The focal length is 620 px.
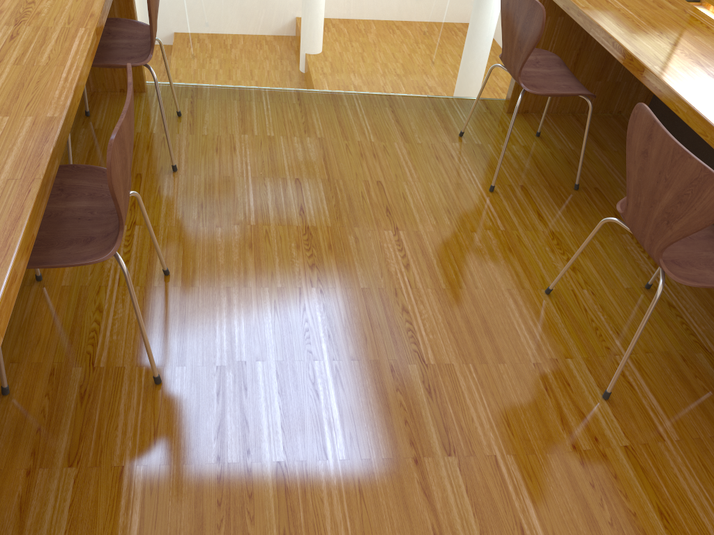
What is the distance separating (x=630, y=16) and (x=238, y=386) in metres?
1.90

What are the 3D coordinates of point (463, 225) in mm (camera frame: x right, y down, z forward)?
(382, -151, 2220)

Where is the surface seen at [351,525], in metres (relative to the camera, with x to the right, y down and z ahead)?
(-0.01, 0.57, 1.37)

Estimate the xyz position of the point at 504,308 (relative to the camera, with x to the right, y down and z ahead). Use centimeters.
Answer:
(46, 13, 192)

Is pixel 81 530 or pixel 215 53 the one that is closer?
pixel 81 530

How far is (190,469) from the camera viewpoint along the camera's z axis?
1.43 meters

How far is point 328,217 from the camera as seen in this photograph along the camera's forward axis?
2.18 m

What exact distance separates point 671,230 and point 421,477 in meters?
0.83

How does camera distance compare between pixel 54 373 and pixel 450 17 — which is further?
pixel 450 17

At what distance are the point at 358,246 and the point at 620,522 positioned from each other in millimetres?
1105

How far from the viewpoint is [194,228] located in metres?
2.07

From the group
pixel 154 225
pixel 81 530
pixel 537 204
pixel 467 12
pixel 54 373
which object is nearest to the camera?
pixel 81 530

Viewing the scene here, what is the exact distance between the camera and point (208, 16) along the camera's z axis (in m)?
2.59

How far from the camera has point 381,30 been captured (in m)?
2.70

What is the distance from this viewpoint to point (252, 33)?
8.73 feet

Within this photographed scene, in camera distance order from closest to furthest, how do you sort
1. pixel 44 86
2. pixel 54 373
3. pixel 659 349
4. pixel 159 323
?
pixel 44 86 → pixel 54 373 → pixel 159 323 → pixel 659 349

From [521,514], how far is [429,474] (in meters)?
0.23

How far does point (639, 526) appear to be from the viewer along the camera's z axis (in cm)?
143

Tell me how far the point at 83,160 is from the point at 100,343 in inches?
36.1

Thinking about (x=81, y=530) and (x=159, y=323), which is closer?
(x=81, y=530)

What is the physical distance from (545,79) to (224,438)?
1741 mm

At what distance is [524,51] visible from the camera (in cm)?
212

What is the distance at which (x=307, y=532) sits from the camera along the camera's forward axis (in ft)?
4.42
